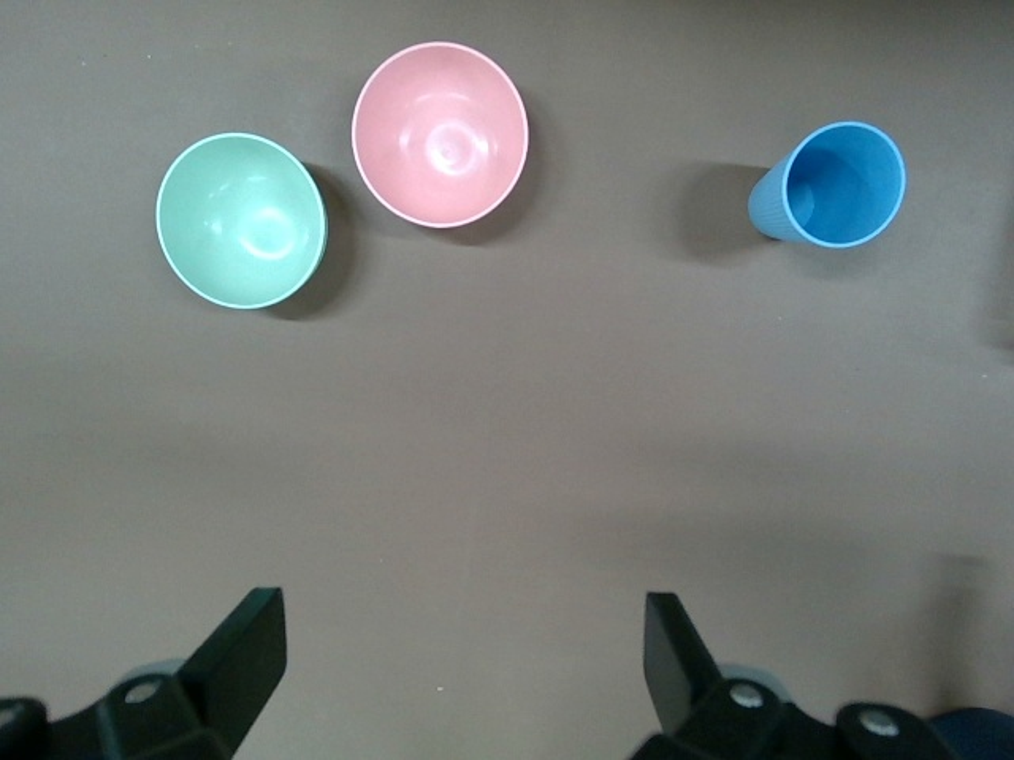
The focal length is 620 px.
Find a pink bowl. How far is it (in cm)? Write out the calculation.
Pixel: (438, 122)
Edge pixels: (439, 43), (439, 227)
Size in the image = 227 − 43 = 184 px
Actual size ≈ 13.7 cm
Distance = focal length × actual size / size in the image = 620 × 13.7 / 184 = 46.2 cm
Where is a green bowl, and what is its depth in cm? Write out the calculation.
Pixel: (241, 220)
Edge pixels: (181, 279), (299, 162)
Size in the image = √((299 − 181)² + (279 − 162)²) = 166 px
Actual size ≈ 13.5 cm
Distance = focal length × actual size / size in the image = 620 × 13.5 / 166 = 50.4 cm
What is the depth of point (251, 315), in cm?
54.9
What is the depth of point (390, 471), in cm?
56.7
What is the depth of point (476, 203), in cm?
49.9
